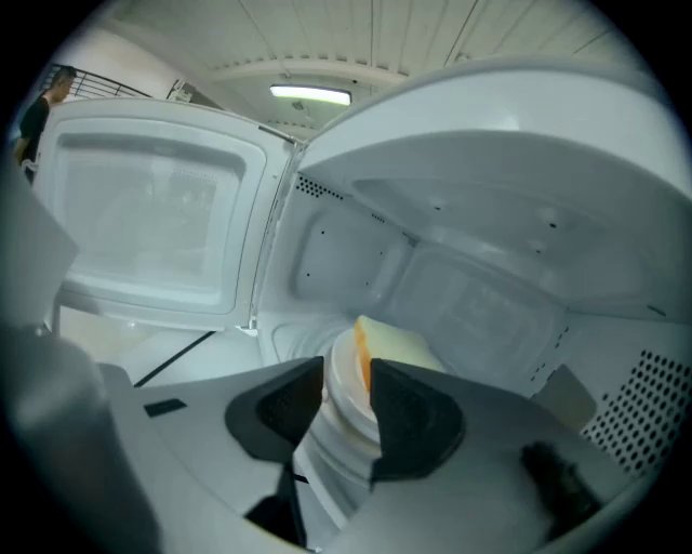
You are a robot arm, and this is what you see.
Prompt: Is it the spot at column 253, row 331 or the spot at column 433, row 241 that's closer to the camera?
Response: the spot at column 253, row 331

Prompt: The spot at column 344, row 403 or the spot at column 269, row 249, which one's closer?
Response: the spot at column 344, row 403

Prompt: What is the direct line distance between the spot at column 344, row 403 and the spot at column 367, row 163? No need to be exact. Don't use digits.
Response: eighteen centimetres

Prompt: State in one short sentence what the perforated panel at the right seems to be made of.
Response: It seems to be made of white-painted metal.

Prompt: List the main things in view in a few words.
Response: open microwave, bread slice, gripper, person, ceiling light

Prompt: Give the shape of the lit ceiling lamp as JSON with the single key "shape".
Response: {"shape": "long rectangle"}

